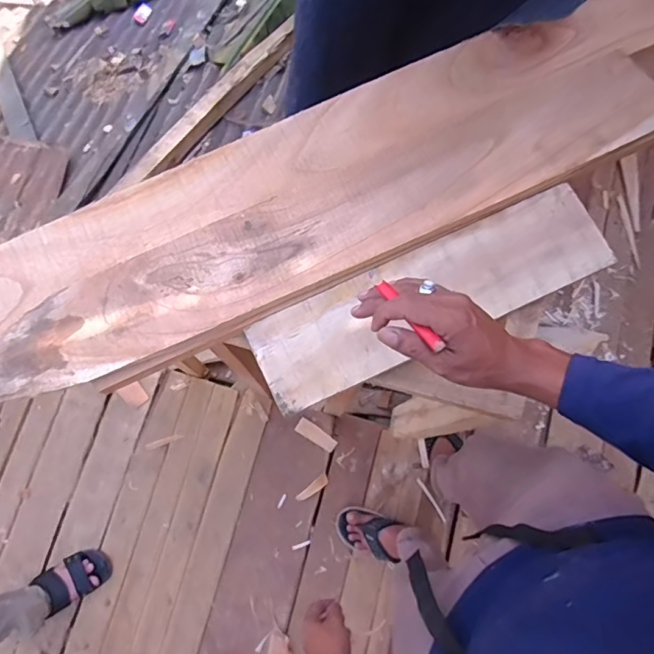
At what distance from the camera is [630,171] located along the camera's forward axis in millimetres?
1497

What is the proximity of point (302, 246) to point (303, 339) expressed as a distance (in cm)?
11.2

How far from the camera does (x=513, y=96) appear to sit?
636 millimetres

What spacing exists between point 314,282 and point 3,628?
3.296 feet

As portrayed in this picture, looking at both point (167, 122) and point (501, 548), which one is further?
point (167, 122)

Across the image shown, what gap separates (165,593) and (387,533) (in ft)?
1.965

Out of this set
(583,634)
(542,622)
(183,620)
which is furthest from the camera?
(183,620)

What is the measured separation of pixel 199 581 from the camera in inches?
49.47

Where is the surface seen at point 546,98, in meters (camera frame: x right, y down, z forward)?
(0.275, -0.287, 0.631)

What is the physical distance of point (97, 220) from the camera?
24.68 inches

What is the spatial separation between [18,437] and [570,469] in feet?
4.434

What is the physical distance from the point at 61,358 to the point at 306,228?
1.062ft

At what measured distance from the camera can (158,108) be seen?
2227 mm

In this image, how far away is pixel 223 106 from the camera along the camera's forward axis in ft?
7.183

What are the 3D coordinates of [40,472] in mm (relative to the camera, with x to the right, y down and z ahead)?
(-788, 399, 1315)

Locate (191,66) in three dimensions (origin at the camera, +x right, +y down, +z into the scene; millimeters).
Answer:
(-644, -1232, 2328)

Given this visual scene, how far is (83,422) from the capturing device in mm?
1322

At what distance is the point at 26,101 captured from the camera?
228.7 cm

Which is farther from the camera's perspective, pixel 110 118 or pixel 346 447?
pixel 110 118

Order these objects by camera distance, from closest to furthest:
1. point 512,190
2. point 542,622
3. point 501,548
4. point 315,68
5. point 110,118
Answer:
point 542,622, point 501,548, point 512,190, point 315,68, point 110,118

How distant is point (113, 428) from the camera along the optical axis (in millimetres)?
1321

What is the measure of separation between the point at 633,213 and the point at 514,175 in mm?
1107

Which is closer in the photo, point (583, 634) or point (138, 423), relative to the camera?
point (583, 634)
